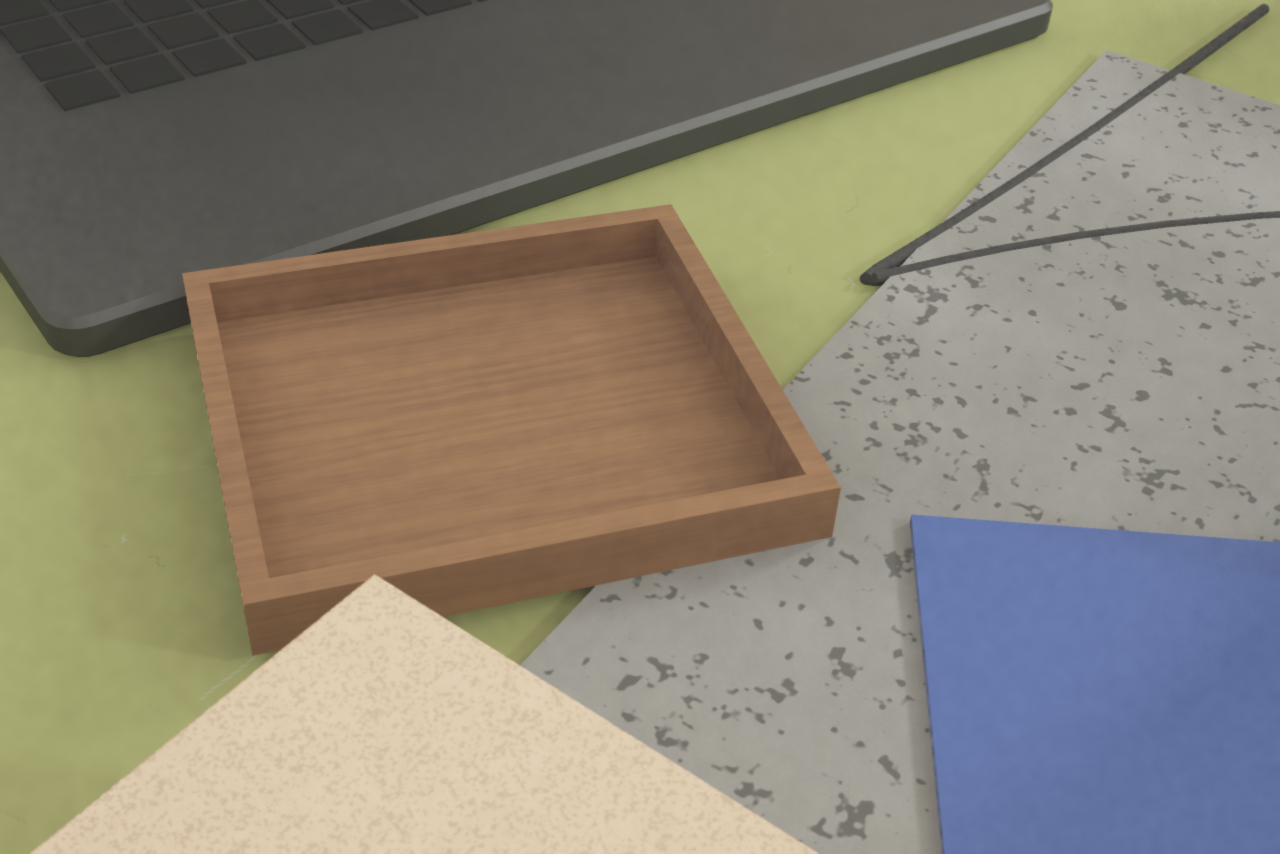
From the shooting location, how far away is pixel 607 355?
1.242 feet

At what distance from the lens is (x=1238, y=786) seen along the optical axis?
0.29 m

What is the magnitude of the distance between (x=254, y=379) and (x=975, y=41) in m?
0.26

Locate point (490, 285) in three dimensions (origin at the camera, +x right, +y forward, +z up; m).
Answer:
(-0.037, 0.397, 0.035)

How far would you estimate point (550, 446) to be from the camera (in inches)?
13.91

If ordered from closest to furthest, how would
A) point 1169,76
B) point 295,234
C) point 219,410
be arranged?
point 219,410, point 295,234, point 1169,76

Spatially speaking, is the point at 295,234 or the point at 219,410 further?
the point at 295,234

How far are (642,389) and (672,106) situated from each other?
121 mm

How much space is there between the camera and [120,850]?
20.3cm

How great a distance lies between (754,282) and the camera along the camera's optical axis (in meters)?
0.41

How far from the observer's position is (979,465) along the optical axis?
14.16 inches

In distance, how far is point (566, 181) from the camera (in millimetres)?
434

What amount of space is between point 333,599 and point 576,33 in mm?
242

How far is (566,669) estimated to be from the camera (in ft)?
1.01

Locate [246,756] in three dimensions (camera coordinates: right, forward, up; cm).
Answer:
(-5.3, 21.5, -4.5)

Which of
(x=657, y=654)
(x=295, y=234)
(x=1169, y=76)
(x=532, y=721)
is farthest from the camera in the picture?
(x=1169, y=76)

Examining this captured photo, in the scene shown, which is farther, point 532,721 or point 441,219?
point 441,219

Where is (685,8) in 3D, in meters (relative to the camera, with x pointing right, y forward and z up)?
(0.014, 0.503, 0.133)

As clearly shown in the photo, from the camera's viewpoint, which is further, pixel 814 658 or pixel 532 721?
pixel 814 658

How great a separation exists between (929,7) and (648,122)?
0.12 meters

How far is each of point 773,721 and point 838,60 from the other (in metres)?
0.25

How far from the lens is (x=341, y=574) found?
0.30m

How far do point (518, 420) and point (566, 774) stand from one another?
0.15 metres
